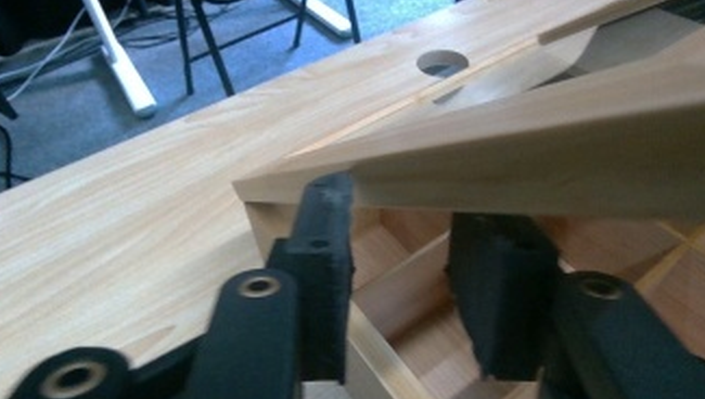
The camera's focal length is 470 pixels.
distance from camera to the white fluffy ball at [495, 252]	White fluffy ball not found.
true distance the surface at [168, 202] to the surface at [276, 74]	1.286 m.
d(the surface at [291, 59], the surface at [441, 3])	0.681 m.
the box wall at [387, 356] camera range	0.179 m.
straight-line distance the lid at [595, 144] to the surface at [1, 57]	2.193 m.
